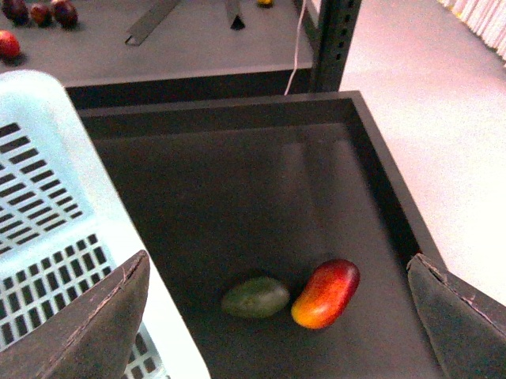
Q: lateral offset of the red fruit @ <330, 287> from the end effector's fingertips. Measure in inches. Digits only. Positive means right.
4.0
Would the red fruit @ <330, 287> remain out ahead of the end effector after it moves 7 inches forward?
yep
